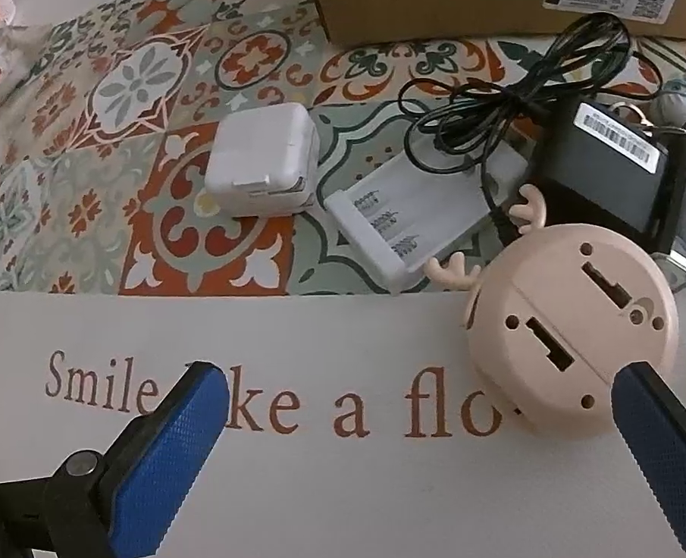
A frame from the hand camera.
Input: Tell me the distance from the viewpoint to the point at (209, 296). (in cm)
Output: Looks like 20.3 centimetres.
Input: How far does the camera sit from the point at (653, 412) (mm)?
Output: Roughly 80 millimetres from the viewpoint.
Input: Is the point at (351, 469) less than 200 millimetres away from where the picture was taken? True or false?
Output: true
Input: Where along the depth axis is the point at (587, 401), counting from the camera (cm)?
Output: About 12.2 centimetres from the camera.
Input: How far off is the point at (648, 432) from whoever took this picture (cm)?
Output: The point at (648, 432) sits about 8.2 centimetres away.
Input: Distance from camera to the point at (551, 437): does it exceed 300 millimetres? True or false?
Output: false
